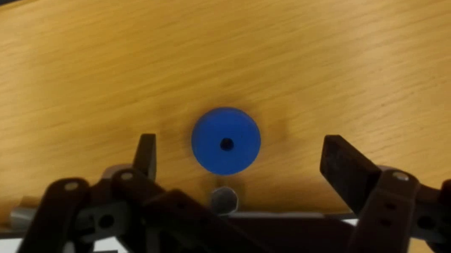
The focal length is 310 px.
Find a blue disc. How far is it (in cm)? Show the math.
Position in the image: (211, 130)
Edge pixels: (201, 165), (249, 116)
Span in pixels = sqrt((249 - 201)**2 + (165 - 116)**2) = 69 px
True span ~ 3.8 cm
Distance = focal length * true span / span in pixels = 310 * 3.8 / 69 = 17.1 cm
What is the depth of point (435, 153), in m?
0.19
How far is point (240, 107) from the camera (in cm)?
17.7
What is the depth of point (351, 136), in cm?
18.4
